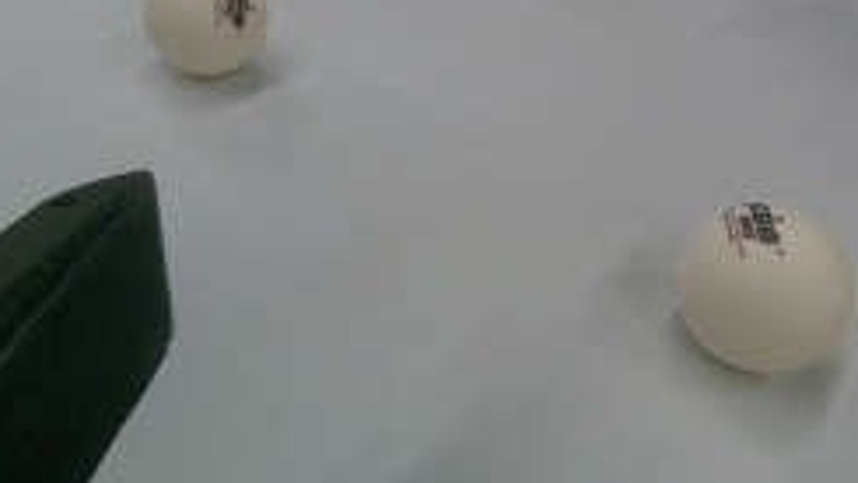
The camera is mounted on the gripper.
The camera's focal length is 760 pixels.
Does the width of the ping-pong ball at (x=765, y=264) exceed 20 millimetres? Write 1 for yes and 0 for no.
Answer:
1
